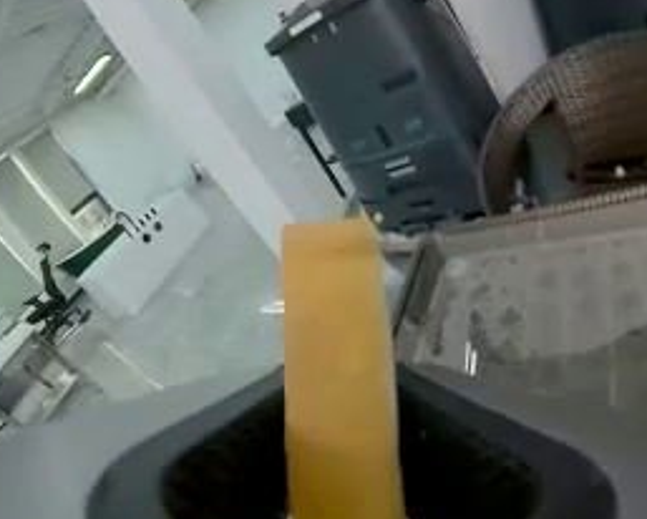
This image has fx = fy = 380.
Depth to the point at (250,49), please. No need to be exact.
4.7 meters
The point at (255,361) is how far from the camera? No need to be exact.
2.2 meters
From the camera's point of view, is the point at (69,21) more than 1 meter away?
Yes
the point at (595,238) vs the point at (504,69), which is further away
The point at (504,69)
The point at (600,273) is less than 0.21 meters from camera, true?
No
